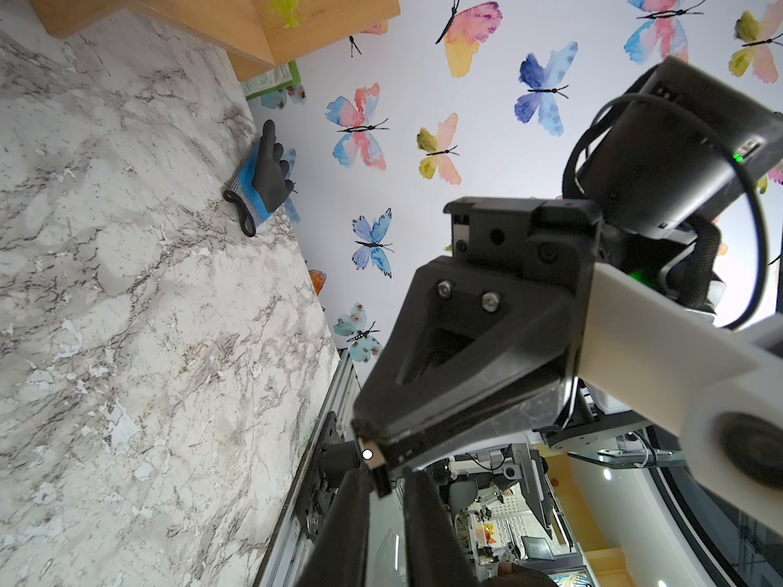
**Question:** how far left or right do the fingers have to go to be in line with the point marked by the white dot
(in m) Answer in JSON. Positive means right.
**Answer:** {"right_m": -0.005}

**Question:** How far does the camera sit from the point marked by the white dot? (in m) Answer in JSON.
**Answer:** {"result_m": 0.083}

